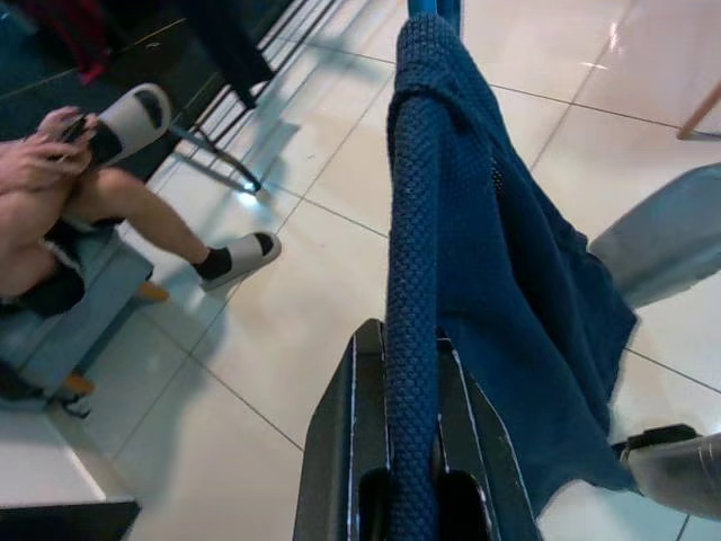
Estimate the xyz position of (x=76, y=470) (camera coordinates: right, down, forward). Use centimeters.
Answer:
(-59.6, 43.6, 96.3)

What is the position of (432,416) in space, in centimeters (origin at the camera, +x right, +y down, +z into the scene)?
(1.1, 2.3, 6.8)

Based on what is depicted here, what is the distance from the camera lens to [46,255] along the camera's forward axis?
815 mm

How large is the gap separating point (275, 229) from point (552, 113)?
27.83 inches

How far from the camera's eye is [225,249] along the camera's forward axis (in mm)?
1064

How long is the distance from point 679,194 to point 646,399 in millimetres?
507

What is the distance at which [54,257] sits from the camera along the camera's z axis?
82.9 cm

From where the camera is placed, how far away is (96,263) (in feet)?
3.068

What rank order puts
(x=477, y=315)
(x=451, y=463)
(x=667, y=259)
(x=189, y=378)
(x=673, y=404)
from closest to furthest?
(x=451, y=463) → (x=477, y=315) → (x=667, y=259) → (x=673, y=404) → (x=189, y=378)

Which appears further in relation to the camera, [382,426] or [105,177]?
[105,177]

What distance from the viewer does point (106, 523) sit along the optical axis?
34.62 inches

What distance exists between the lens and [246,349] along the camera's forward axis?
3.359ft

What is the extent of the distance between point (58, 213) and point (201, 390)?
1.516ft

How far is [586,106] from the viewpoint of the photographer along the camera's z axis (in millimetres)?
1001

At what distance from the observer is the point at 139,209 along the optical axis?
88.0 centimetres

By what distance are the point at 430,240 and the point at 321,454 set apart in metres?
0.037

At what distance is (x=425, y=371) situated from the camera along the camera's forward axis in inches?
2.73

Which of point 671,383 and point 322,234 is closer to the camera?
point 671,383

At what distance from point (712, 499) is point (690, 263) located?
21.1 centimetres

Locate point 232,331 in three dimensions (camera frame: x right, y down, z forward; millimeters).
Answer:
(-290, 154, 1056)

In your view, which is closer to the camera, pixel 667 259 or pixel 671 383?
pixel 667 259

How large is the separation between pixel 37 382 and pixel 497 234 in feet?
3.552

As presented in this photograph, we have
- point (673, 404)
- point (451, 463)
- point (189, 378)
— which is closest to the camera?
point (451, 463)
